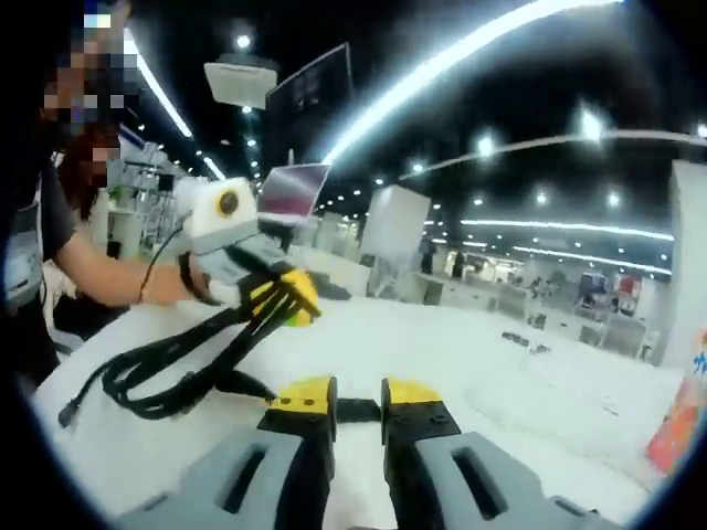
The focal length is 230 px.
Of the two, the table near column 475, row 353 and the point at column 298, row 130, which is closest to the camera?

The table near column 475, row 353

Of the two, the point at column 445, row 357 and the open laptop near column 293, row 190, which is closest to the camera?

The point at column 445, row 357

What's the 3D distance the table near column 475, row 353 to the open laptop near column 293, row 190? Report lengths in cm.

81.3 cm

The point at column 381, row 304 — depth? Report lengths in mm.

677 mm

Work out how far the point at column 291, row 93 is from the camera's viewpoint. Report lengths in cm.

76.5 cm

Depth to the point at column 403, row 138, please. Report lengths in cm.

336.0 cm

